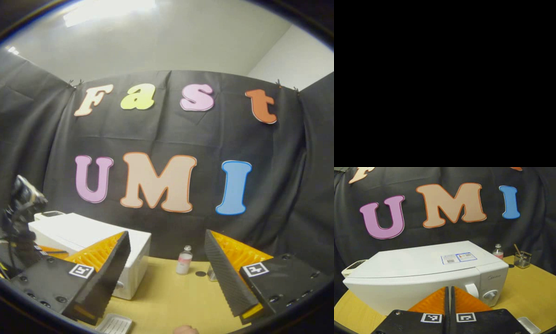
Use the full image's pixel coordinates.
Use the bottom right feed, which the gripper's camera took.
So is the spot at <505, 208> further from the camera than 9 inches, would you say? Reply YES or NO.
YES
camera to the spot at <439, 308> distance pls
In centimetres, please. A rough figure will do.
About 9 centimetres
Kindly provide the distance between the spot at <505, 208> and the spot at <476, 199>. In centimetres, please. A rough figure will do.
About 17 centimetres
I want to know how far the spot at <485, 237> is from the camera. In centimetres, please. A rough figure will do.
About 58 centimetres
